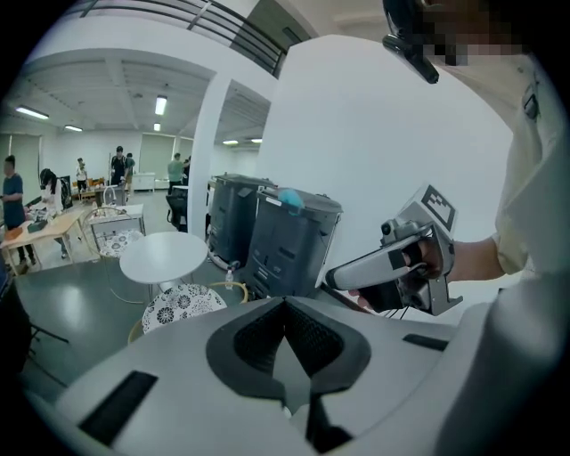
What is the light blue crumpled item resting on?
A large dark grey bin.
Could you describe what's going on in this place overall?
This is a wide fisheye view of a bright indoor workspace with white walls and a grey floor. Several people stand around tables in the background, while someone on the right holds a handheld gripper device with a black-and-white square marker on it. Large dark bins and a round table sit in the middle.
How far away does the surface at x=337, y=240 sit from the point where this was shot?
Around 146 cm.
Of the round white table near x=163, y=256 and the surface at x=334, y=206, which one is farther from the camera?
The surface at x=334, y=206.
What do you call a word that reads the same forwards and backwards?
A palindrome.
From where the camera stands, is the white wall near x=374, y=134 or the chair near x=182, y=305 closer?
The chair.
